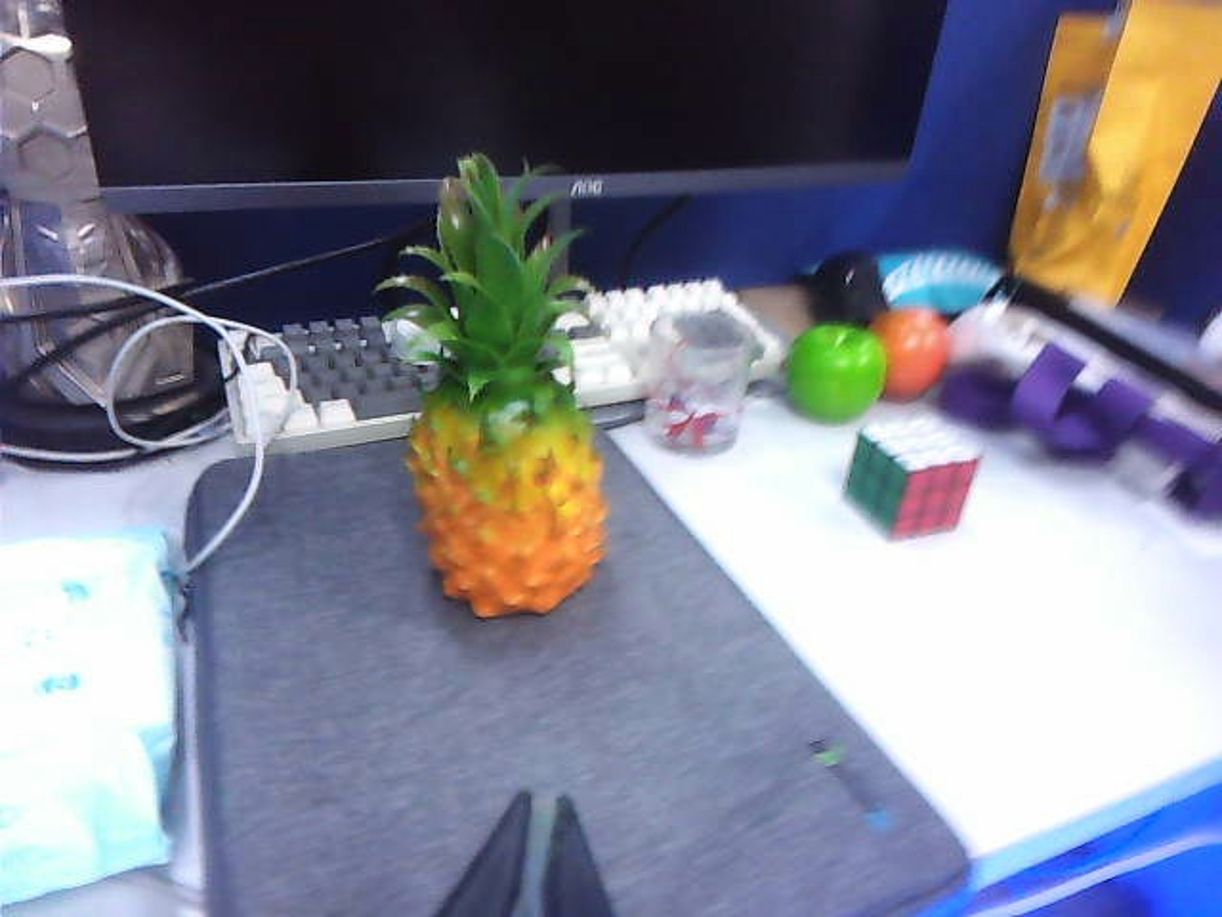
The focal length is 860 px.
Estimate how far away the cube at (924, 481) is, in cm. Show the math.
True span ≈ 7.5 cm
Opposite edges: (855, 457), (967, 496)
Apparent span = √((967 − 855)² + (496 − 457)²) = 119 px
Depth = focal length × true span / apparent span = 860 × 7.5 / 119 = 54.2 cm
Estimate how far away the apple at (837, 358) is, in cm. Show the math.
True span ≈ 7.9 cm
Opposite edges: (837, 323), (837, 421)
Apparent span = 421 − 323 = 98 px
Depth = focal length × true span / apparent span = 860 × 7.9 / 98 = 69.3 cm
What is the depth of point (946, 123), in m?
0.895
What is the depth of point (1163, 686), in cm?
46.7
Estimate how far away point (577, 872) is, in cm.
8.1
